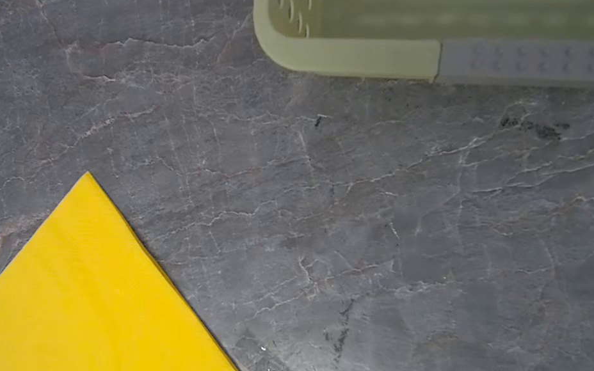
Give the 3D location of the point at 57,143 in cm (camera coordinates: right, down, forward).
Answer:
(-16.1, -2.6, 27.4)

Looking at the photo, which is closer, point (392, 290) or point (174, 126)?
point (392, 290)

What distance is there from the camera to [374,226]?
0.774ft

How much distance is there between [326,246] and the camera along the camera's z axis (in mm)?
241

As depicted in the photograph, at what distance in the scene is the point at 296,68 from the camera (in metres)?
0.16

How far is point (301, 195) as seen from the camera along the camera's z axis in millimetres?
243

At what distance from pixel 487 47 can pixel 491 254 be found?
0.11 metres

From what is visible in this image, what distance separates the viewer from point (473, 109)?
22.5 cm

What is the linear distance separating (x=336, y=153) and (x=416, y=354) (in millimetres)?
108

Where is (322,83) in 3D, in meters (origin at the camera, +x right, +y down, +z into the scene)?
(0.012, -0.052, 0.239)

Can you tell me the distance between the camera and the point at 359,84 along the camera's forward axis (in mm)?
236

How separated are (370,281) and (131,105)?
17.4 centimetres

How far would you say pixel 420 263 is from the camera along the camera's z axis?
0.23 m

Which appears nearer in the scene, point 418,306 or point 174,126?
point 418,306

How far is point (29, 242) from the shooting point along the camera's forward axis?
0.28 meters

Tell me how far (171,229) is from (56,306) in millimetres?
102

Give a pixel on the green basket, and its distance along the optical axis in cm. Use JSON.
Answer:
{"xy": [359, 54], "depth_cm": 15.3}

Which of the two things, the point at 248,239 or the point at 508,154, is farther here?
the point at 248,239
